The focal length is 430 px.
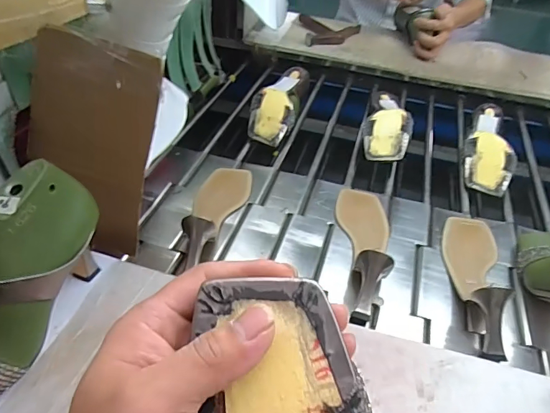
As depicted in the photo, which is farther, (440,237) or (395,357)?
(440,237)

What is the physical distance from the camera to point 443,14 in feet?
3.102

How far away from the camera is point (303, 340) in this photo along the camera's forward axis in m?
0.196

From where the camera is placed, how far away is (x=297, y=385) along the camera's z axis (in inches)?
7.52

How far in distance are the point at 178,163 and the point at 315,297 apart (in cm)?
56.7

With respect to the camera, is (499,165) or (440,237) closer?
(440,237)

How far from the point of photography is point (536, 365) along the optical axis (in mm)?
492

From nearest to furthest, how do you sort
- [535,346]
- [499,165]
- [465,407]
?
1. [465,407]
2. [535,346]
3. [499,165]

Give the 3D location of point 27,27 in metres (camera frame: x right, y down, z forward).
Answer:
(-0.233, -0.169, 0.402)

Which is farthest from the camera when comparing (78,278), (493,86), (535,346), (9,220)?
(493,86)

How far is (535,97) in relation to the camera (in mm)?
947

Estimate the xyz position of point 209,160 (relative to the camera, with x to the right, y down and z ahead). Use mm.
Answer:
(-113, -81, 744)

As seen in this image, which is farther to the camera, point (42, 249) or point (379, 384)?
point (379, 384)

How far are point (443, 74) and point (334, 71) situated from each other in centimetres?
24.8

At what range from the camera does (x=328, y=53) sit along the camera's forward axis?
987 mm

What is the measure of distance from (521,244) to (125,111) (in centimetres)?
57.4

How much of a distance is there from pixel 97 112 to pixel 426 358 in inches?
16.13

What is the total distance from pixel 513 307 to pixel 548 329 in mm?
45

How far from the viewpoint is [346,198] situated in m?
0.672

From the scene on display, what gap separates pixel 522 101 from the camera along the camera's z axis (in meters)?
0.960

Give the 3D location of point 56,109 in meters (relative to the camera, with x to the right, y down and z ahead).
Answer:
(-0.220, -0.098, 0.431)

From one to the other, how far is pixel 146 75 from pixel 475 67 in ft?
2.799

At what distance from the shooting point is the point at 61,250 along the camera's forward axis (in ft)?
1.237
